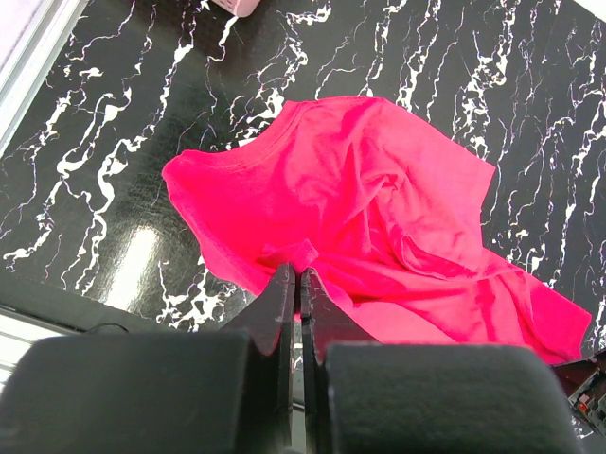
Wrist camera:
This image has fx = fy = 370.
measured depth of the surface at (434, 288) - 0.46 m
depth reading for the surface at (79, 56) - 0.40 m
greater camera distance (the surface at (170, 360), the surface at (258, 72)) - the surface at (258, 72)
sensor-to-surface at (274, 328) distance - 0.08 m
